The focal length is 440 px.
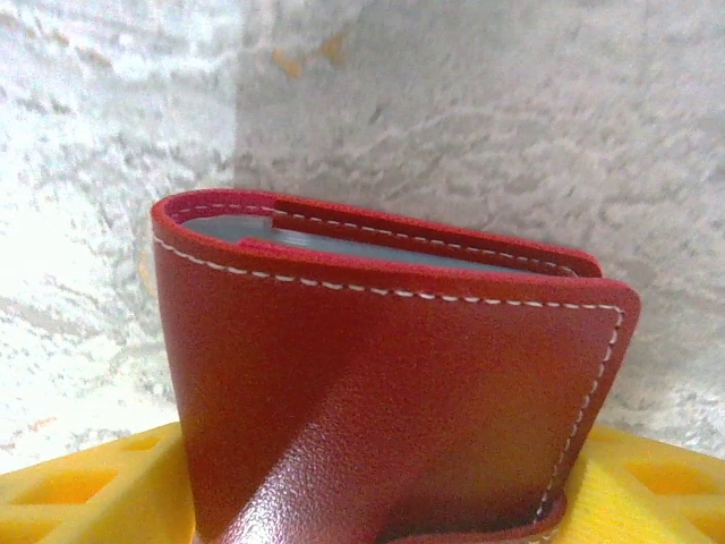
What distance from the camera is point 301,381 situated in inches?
2.53

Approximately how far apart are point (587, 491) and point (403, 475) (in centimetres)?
3.0

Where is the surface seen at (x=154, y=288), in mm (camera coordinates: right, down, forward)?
(-42, 3, 89)

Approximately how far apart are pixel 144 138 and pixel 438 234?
0.053m

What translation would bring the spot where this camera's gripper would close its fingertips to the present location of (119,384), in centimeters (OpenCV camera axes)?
(-5.8, -0.9, 0.8)

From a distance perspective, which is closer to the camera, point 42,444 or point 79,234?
point 79,234

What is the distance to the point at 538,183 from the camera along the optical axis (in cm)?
7.4

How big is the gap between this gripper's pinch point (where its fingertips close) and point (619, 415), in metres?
0.054

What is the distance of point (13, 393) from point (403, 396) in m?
0.100

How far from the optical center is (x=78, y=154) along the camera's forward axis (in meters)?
0.078

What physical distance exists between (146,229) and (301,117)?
0.037 meters

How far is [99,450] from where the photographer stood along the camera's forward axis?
0.255 feet

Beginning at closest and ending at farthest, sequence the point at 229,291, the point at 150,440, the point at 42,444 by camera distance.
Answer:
the point at 229,291 < the point at 150,440 < the point at 42,444

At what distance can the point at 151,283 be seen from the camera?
0.089 meters

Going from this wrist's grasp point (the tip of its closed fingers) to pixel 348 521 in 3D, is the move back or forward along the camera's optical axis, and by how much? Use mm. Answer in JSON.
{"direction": "back", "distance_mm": 20}

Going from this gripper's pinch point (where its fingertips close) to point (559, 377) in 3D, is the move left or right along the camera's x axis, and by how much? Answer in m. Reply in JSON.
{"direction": "right", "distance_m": 0.029}

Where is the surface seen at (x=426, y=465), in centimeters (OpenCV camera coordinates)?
(1.0, 3.0, 7.0)

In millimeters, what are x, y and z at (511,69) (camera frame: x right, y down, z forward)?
(22, -31, 67)

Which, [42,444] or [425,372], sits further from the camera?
[42,444]

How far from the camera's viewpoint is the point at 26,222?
0.278 feet

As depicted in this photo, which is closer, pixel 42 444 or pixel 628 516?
pixel 628 516

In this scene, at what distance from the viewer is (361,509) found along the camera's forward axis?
7.3 centimetres

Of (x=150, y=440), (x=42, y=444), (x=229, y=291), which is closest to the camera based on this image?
(x=229, y=291)

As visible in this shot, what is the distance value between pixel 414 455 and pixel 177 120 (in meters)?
0.067

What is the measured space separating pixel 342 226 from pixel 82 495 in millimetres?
62

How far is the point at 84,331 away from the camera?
9.5cm

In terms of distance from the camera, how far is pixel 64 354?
0.099 metres
